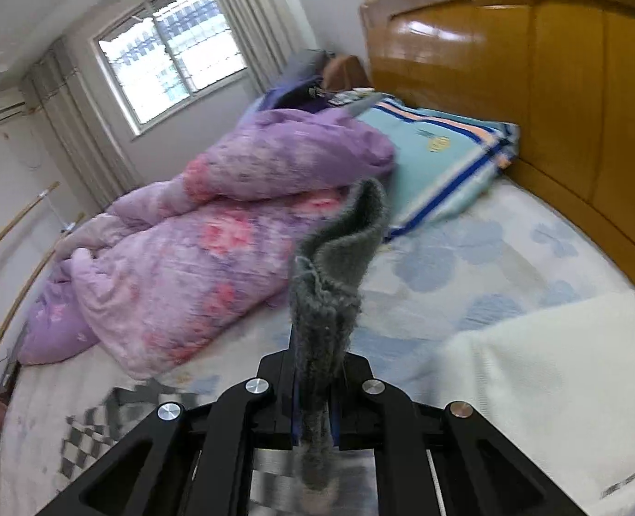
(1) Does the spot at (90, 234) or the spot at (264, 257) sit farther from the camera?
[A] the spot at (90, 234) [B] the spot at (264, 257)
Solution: [A] the spot at (90, 234)
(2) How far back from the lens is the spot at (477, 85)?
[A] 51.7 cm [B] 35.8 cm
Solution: [A] 51.7 cm
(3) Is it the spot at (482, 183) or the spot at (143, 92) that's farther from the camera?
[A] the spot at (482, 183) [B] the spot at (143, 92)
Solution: [B] the spot at (143, 92)
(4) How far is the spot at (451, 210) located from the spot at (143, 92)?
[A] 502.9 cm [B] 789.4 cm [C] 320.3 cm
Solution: [C] 320.3 cm
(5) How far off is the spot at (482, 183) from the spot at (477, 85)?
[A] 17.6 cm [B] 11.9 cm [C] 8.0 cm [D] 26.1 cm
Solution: [D] 26.1 cm
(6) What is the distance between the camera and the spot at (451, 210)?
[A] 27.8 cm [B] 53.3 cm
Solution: [B] 53.3 cm
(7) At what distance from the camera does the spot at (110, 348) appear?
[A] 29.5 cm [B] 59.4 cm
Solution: [B] 59.4 cm
